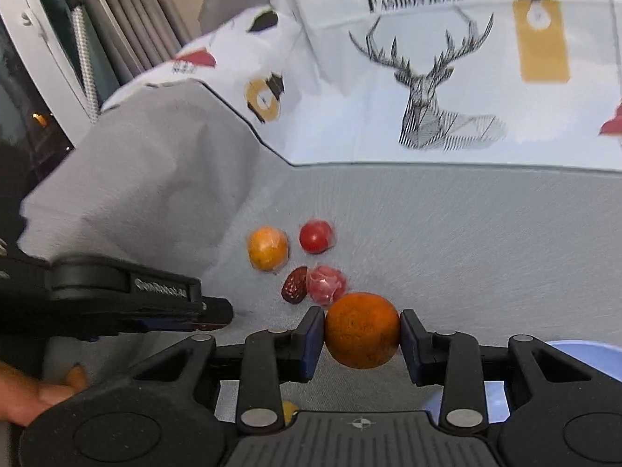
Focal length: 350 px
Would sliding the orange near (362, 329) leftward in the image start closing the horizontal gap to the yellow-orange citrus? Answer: yes
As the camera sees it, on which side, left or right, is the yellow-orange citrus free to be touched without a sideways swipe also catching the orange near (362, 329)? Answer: left
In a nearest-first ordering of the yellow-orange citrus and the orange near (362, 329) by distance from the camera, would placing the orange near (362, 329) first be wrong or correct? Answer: correct
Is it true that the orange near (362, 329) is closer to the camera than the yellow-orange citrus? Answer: yes
